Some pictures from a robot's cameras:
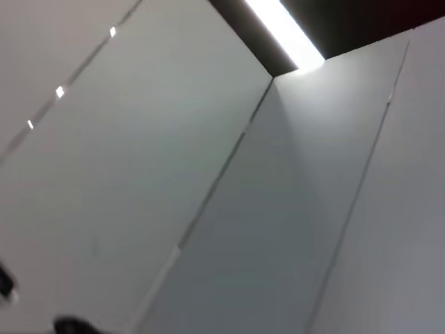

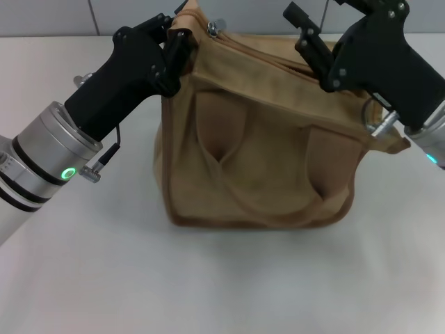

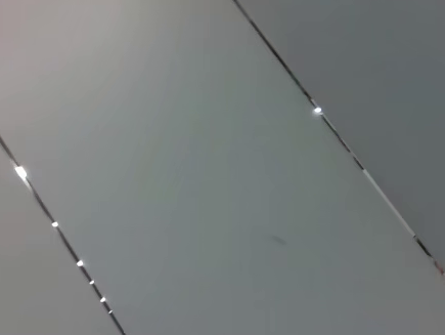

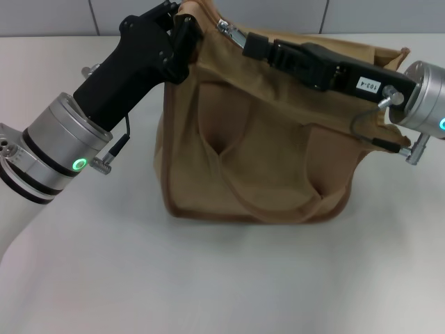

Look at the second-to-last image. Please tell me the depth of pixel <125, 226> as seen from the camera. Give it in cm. 85.5
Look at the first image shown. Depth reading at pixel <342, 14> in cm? 254.1
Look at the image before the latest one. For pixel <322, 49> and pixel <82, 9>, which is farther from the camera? pixel <82, 9>
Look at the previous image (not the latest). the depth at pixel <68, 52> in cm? 94.7
